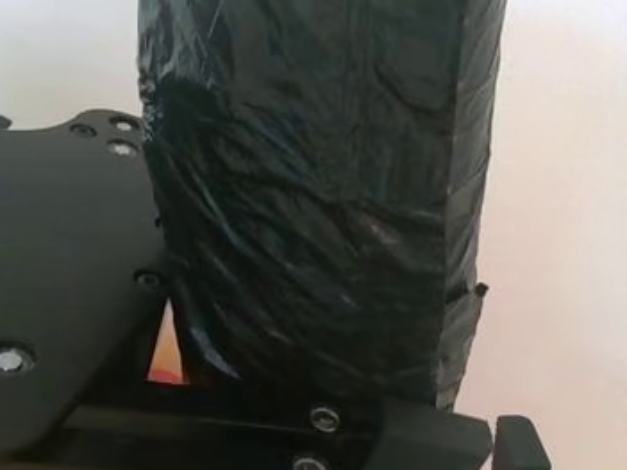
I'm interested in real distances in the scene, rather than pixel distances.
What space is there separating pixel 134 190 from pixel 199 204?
0.037 m

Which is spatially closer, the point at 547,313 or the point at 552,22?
the point at 552,22

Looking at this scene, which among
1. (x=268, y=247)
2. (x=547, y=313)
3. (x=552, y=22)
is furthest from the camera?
(x=547, y=313)

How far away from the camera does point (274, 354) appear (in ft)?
0.305

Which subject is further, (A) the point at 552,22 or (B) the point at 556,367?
(B) the point at 556,367

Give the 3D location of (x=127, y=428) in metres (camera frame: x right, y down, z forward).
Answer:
(-0.024, 0.025, 0.090)

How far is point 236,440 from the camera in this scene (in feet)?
0.287

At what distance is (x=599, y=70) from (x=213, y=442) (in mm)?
188

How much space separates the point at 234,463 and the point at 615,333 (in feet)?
0.634

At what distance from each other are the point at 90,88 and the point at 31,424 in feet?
0.976

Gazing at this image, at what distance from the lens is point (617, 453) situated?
249mm

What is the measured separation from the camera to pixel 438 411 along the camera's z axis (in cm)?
10.3

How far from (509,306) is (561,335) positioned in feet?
0.069

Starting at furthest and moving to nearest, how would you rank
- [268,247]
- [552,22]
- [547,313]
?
[547,313] → [552,22] → [268,247]

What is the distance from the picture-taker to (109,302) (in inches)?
3.72

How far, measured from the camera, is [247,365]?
0.095 metres

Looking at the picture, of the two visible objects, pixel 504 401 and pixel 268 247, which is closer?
pixel 268 247

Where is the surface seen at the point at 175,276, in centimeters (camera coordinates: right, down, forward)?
(-1.9, 0.6, 10.0)

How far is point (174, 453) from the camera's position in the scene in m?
0.091

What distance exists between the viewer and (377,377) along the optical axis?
0.094m

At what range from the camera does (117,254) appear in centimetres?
10.4

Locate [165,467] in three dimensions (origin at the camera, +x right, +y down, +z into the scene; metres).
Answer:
(-0.020, 0.031, 0.092)

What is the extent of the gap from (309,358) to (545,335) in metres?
0.184
